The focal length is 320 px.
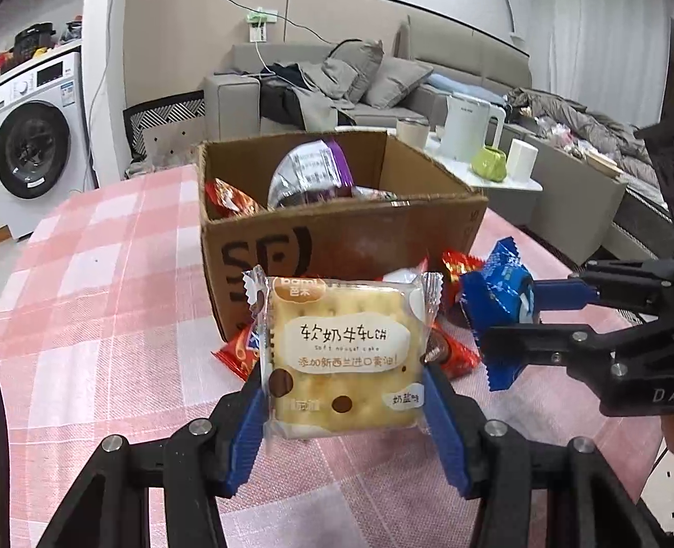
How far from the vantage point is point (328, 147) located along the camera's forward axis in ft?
0.893

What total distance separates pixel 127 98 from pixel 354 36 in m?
1.965

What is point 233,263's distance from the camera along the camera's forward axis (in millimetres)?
218

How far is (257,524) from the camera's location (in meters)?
0.158

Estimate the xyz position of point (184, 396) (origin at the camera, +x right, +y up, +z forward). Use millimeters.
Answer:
(-131, -103, 232)

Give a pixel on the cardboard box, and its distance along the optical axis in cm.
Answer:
(342, 241), 24.1 cm

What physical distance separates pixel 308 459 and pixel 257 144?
0.337m

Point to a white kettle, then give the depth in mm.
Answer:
(470, 126), 1121 mm

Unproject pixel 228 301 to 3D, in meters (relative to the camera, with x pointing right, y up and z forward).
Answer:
(-0.086, -0.022, 0.238)

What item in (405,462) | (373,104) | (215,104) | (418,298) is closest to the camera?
(418,298)

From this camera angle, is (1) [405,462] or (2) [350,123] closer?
(1) [405,462]

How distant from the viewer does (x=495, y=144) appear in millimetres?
1191

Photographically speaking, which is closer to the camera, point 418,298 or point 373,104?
point 418,298

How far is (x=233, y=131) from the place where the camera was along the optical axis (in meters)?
1.666

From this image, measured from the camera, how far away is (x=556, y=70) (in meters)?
2.611

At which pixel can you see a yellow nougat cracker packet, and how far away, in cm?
(345, 356), 10.4 cm

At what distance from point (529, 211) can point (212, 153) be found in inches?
53.76

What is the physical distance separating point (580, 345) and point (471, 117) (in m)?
1.305

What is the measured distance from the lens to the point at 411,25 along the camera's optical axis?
2165 mm

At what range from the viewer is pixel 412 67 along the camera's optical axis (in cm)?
203.2
